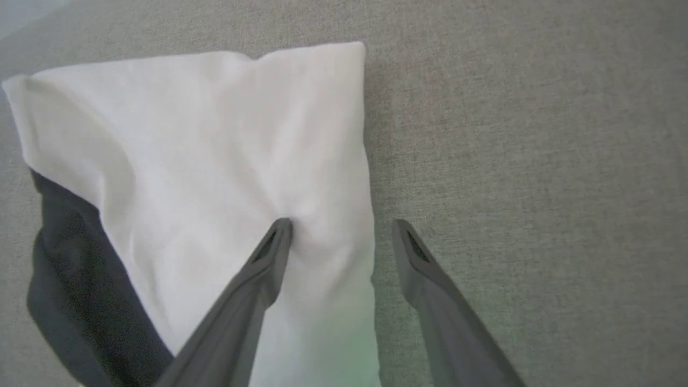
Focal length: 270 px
> please estimate depth for the spot at pixel (524,343)
4.4 in.
> Tell me the distance between the spot at pixel (435,115) and the spot at pixel (491,219).
2.3 in.
> Looking at this photo, what's the depth of the spot at pixel (491,219)?
4.9 in.
> what depth is the spot at pixel (512,99) at
5.3 in.
> Estimate, in the real 3D scene, the distance from the spot at pixel (61,109) to the spot at pixel (524,343).
11.1 in.
